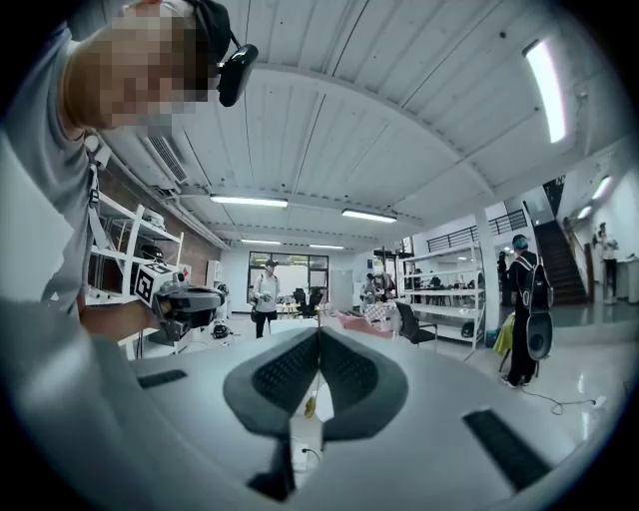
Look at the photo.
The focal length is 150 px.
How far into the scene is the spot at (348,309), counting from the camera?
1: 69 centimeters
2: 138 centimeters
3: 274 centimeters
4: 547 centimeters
4
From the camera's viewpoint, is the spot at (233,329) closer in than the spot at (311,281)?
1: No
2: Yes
2
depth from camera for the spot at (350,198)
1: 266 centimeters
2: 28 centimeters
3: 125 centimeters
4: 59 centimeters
1
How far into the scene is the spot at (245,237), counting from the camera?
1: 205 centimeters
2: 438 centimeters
2
